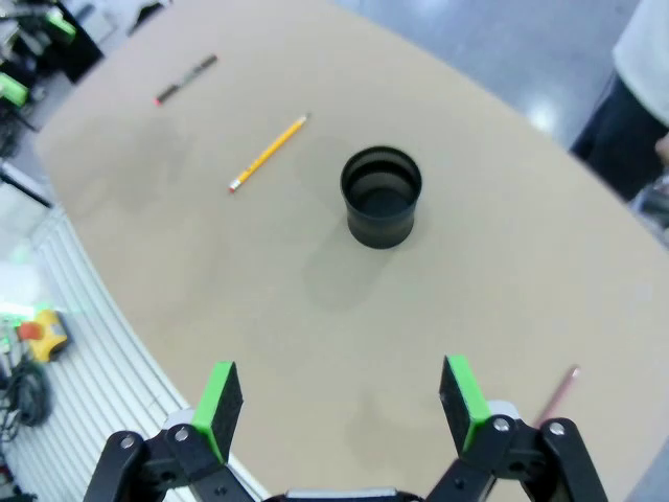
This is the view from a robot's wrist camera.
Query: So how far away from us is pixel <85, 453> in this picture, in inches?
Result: 22 in.
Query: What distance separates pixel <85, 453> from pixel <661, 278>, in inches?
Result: 40 in.
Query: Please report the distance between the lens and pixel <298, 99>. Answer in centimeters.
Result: 53 cm.
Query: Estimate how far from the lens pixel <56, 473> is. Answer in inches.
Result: 22 in.
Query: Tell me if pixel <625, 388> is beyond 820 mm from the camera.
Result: No.
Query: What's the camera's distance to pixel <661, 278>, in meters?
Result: 0.39 m.
